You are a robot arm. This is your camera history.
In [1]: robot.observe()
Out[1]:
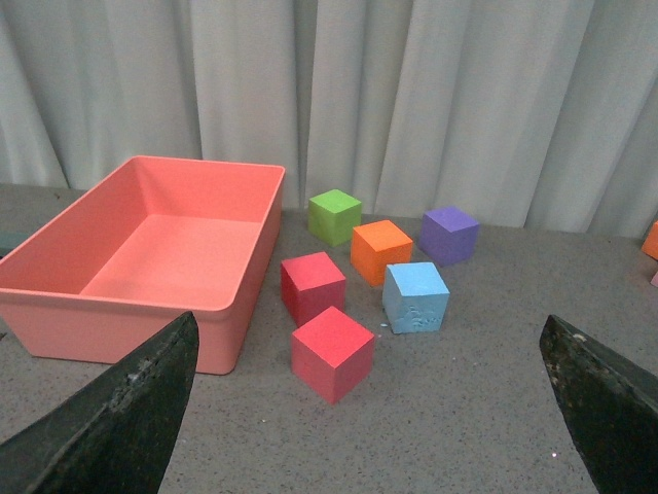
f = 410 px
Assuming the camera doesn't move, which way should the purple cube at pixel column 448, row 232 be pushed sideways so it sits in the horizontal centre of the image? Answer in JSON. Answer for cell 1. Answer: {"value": "left"}
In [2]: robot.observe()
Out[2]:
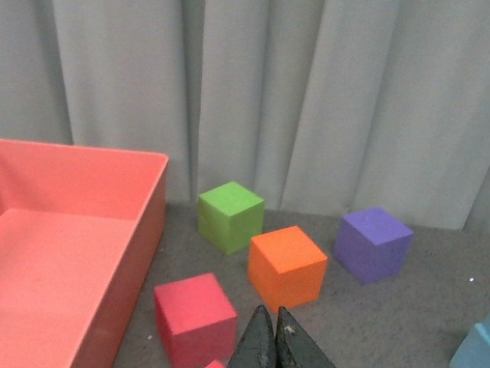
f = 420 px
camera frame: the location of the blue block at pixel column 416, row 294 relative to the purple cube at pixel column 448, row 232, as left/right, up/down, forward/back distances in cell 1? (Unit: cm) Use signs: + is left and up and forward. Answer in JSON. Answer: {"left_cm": 7.1, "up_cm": -7.5, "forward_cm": -11.9}
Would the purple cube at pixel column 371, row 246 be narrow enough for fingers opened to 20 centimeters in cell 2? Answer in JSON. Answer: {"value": true}
